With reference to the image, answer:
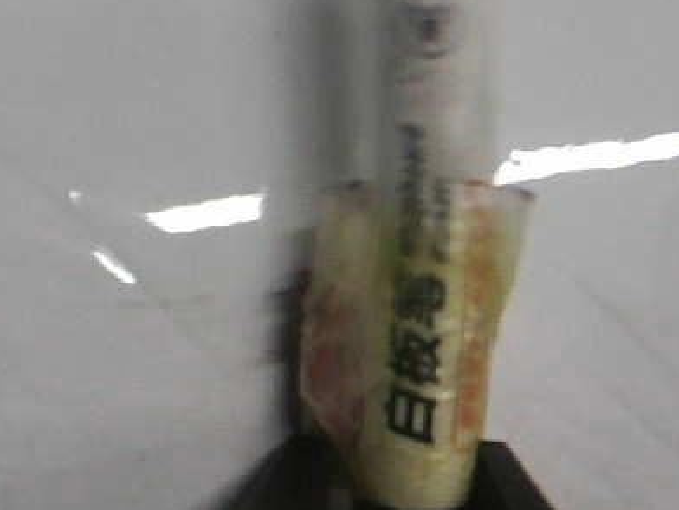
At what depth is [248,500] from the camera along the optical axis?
0.095 meters

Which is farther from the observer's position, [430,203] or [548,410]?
[548,410]

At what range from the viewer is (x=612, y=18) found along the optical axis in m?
0.130

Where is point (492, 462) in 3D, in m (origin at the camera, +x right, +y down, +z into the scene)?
(0.019, 0.025, 0.104)

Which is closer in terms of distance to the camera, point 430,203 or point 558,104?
point 430,203

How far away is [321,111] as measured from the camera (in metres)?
0.115

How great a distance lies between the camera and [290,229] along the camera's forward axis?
0.379 feet

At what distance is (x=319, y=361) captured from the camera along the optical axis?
0.105 meters

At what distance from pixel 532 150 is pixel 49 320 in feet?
0.236

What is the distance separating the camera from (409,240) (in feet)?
0.304

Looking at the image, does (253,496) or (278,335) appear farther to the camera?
(278,335)

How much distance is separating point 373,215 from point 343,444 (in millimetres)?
27

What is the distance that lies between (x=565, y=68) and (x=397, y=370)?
2.38 inches

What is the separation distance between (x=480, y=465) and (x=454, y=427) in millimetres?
11

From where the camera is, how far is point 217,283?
0.371 ft

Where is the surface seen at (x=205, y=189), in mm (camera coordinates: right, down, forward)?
(-17, -8, 111)

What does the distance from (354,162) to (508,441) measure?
51 mm

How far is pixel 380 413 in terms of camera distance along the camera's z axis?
3.76 inches

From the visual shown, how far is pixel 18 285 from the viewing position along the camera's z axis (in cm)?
10.5

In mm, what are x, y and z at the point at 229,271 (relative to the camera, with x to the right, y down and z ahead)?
(-14, 2, 113)

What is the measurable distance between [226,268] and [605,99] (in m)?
0.065
